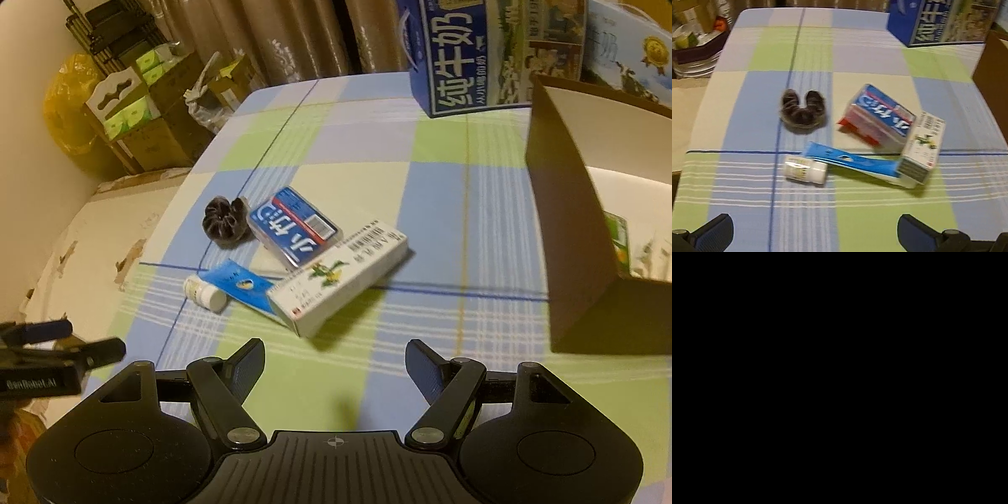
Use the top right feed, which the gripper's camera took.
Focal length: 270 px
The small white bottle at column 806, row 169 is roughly 2.7 centimetres across.
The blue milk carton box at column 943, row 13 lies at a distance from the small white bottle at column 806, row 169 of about 44.2 centimetres.
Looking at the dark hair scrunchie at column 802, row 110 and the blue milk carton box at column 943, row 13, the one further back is the blue milk carton box.
